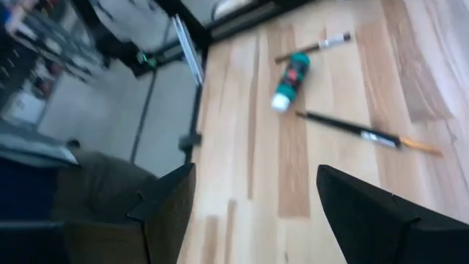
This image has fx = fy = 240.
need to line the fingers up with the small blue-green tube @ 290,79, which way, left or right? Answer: Right
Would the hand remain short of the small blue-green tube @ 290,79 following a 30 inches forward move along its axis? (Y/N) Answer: N
